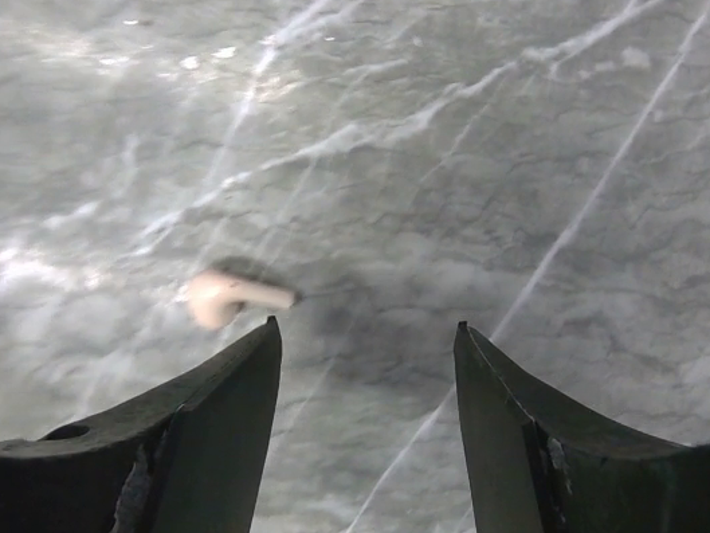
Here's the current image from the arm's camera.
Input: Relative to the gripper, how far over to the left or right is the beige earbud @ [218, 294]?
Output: 0.048 m left
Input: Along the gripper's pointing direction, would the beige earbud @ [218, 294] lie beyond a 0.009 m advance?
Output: yes
